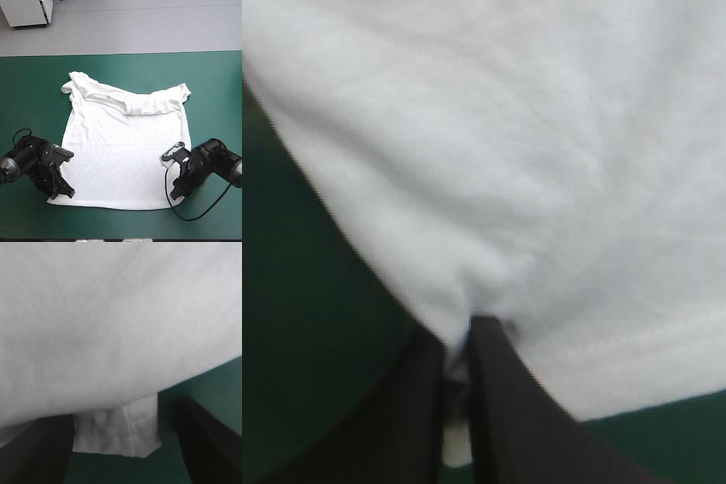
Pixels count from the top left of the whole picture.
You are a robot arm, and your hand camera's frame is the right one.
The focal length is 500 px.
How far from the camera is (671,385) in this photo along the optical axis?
0.393 feet

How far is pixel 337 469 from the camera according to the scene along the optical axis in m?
0.062

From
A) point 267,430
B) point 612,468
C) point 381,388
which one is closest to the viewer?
point 612,468

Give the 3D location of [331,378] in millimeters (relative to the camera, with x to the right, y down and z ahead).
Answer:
(-32, 29, 108)

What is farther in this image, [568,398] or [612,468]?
[568,398]

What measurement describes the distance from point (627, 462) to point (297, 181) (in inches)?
2.48

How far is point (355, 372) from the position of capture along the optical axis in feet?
0.354

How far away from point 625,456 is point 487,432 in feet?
0.064

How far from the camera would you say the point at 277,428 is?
11.4 centimetres

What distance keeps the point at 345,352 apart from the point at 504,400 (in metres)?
0.039

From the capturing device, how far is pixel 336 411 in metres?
0.114

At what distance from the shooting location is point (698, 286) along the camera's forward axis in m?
0.113

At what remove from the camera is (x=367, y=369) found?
10.8 centimetres

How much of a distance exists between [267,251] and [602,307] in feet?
0.228

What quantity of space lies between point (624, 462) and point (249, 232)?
2.65 inches

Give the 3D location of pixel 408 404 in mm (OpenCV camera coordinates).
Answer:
(-12, 25, 79)

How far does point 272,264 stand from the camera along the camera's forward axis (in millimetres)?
90

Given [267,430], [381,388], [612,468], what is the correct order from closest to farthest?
[612,468], [381,388], [267,430]

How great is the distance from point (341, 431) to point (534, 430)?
2.7 centimetres

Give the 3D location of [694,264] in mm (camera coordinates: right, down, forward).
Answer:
(44, 5, 110)

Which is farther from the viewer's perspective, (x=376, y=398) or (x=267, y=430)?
(x=267, y=430)

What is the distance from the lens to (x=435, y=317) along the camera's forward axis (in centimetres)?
10.1

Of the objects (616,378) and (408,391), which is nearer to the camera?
(408,391)
